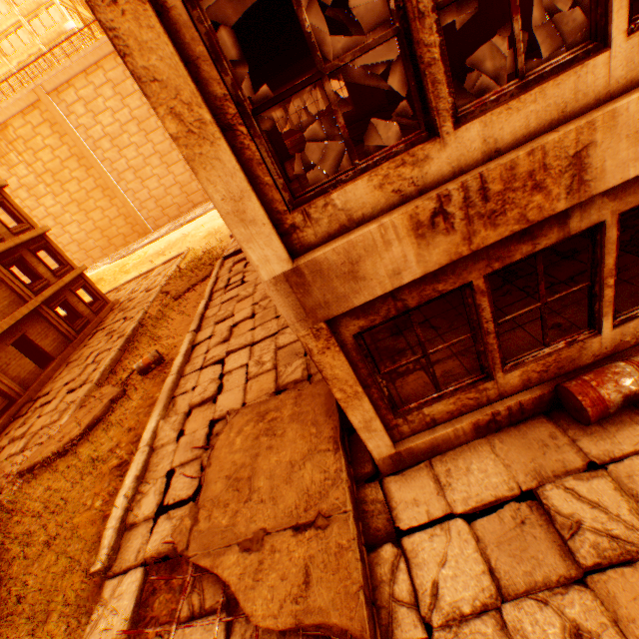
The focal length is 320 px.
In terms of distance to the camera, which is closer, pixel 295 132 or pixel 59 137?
pixel 295 132

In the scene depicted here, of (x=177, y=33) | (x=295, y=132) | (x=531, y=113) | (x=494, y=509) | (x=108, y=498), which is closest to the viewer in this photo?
(x=177, y=33)

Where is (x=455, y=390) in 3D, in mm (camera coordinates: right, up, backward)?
(1803, -944, -4227)

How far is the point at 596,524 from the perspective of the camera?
3.22 m

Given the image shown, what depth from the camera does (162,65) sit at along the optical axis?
2.09 meters

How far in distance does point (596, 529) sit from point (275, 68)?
12.7 meters

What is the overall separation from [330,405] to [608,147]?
4609mm

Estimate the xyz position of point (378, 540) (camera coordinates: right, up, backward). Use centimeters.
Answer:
(77, -287, -415)

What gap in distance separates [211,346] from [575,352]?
9.16 metres

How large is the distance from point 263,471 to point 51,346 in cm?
1956

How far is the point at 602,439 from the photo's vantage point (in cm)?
379

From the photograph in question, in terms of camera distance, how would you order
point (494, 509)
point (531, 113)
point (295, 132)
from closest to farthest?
point (531, 113) < point (494, 509) < point (295, 132)

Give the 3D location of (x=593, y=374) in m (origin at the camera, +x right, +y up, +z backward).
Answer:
(3.29, -0.66, -3.83)

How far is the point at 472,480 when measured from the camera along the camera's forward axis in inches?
160

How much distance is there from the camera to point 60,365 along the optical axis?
1778 cm

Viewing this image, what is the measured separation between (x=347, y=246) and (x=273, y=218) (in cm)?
70

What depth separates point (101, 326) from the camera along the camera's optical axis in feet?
68.2

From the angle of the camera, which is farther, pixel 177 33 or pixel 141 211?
pixel 141 211

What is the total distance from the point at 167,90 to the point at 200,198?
46817mm

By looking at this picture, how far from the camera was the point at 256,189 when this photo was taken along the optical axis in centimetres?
264

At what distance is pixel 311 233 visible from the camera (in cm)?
288

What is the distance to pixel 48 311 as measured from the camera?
61.3 feet

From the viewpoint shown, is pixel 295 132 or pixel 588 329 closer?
pixel 588 329
